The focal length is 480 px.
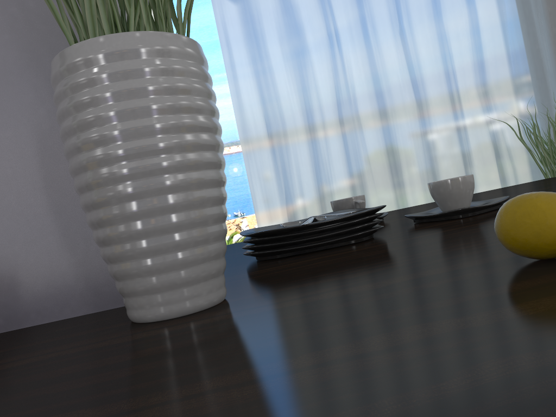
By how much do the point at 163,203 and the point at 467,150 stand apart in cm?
368

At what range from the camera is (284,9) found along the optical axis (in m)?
3.55

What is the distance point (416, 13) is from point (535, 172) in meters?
1.52

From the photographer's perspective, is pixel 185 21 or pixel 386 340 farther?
pixel 185 21

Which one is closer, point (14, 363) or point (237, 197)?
point (14, 363)

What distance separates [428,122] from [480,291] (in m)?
3.60

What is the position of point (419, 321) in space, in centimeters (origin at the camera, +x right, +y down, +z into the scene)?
(8, 6, 27)

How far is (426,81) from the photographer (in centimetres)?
369

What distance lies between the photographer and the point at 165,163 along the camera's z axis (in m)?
0.40

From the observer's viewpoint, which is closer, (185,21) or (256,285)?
(185,21)

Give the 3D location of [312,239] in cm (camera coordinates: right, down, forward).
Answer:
(5, 5, 71)

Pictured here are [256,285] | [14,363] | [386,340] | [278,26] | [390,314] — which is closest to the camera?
[386,340]

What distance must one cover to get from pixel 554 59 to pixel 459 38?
0.81 m

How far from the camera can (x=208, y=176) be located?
0.43 m

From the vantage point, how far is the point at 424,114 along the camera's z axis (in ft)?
12.1

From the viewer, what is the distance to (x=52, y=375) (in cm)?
31

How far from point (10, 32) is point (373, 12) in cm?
351

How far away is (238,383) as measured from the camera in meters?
0.23

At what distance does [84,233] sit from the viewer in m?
0.56

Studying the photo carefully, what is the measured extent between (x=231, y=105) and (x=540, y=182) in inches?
107

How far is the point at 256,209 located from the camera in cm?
357

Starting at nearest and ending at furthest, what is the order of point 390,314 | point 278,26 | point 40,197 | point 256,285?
1. point 390,314
2. point 256,285
3. point 40,197
4. point 278,26

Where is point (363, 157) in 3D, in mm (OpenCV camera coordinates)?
(645, -387, 3630)
